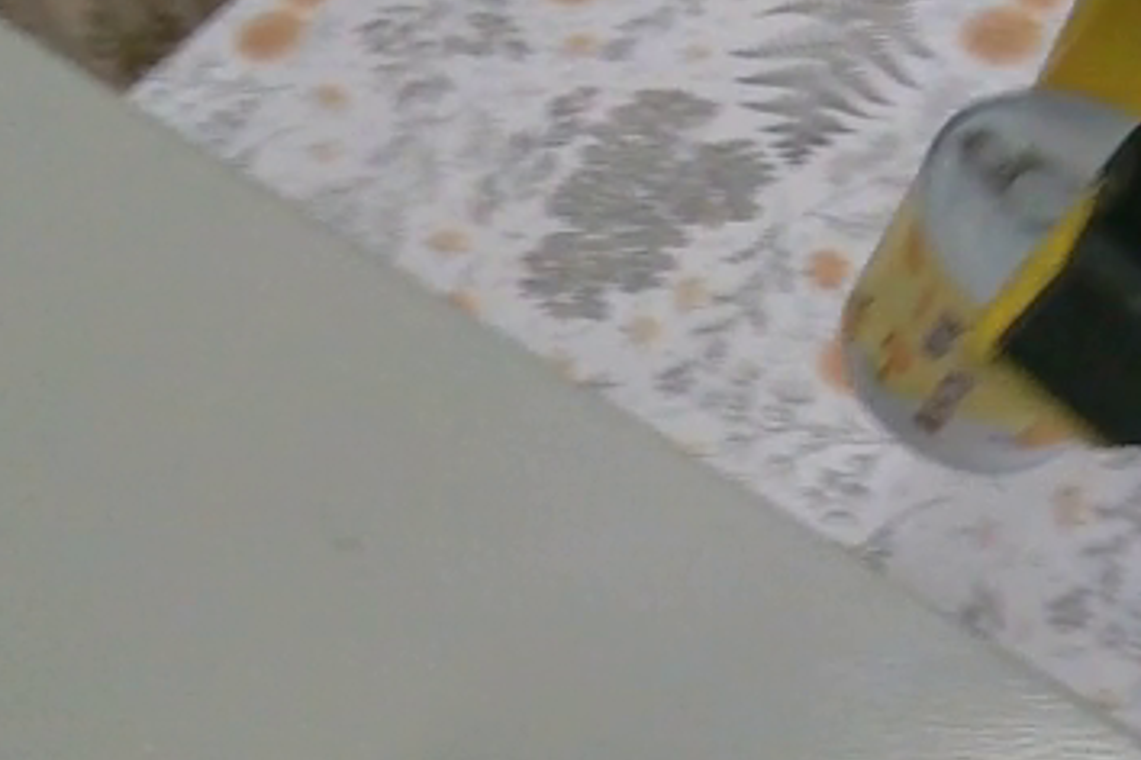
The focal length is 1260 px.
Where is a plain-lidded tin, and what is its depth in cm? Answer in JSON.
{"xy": [1013, 162], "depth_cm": 30.2}
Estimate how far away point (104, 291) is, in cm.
19.3
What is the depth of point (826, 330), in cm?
59.0
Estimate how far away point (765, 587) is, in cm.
15.9
